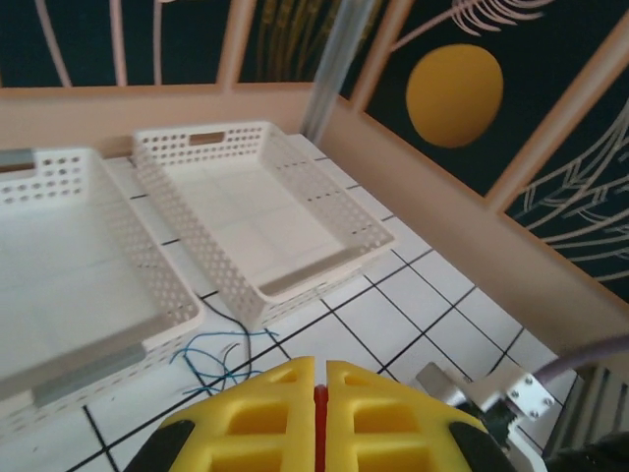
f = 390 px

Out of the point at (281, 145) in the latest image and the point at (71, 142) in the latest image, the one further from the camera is the point at (281, 145) in the latest image.
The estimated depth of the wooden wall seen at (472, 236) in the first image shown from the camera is 74.0 centimeters.
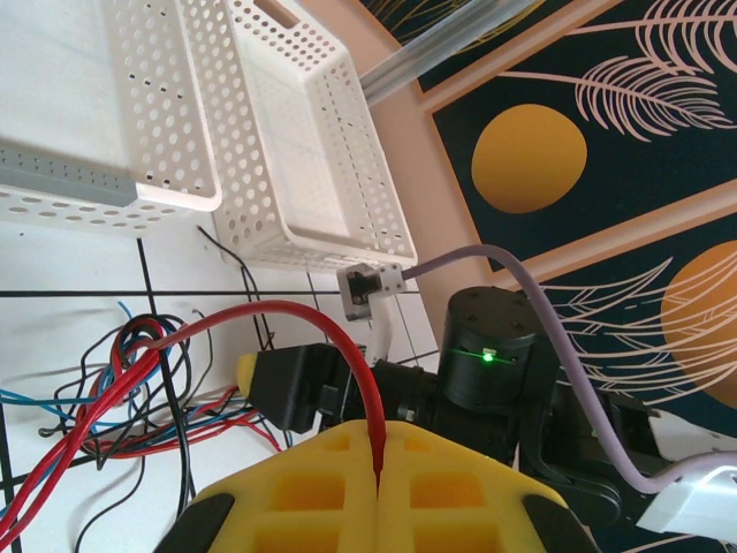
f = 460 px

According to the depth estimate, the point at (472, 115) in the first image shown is 68.1 centimeters from the camera.
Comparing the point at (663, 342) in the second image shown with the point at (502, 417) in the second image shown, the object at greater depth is the point at (663, 342) in the second image shown.
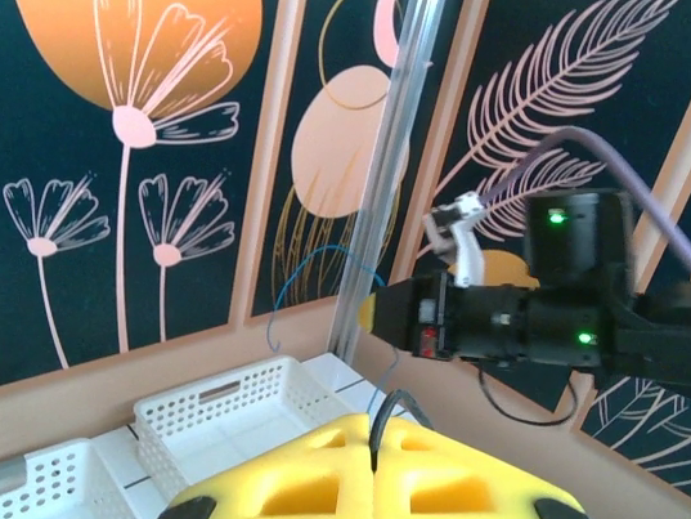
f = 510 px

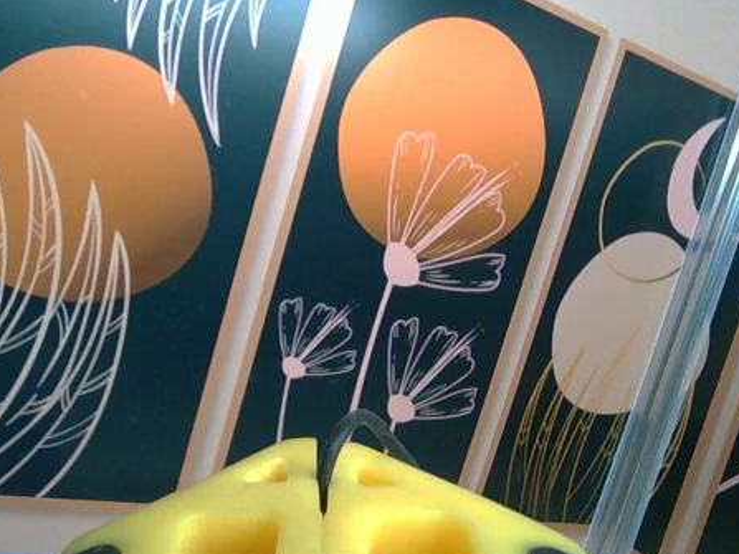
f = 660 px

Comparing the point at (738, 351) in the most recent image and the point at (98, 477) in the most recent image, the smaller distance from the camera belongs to the point at (98, 477) in the most recent image.
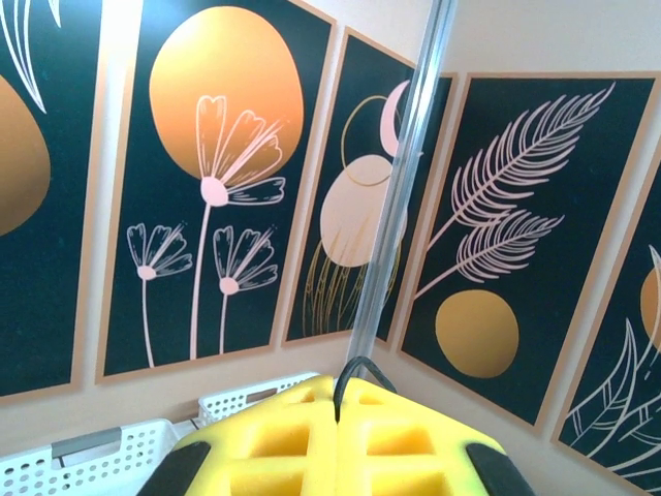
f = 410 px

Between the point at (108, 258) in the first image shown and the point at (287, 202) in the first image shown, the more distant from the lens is the point at (287, 202) in the first image shown.
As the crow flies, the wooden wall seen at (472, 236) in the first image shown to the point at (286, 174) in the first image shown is 37.1 centimeters.
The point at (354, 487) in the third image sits 6.7 centimeters from the camera.
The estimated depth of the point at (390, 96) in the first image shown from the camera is 77.5 centimeters.
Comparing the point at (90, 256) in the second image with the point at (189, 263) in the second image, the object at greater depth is the point at (189, 263) in the second image.
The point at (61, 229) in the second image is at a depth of 29.2 centimeters.
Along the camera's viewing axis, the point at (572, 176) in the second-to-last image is 79.5 centimeters out.
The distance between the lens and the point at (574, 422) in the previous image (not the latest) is 90.2 centimeters.
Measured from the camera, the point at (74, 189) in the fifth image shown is 51.4 centimeters away.
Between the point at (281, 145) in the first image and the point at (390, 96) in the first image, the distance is 25.5 centimeters.
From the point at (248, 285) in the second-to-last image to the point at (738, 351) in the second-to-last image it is 63.2 centimeters.
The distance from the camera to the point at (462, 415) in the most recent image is 83.8 centimeters.
